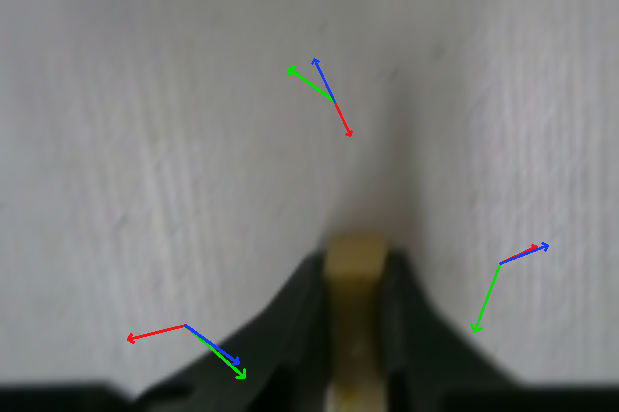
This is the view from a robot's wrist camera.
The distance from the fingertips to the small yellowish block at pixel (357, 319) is 2.1 cm.
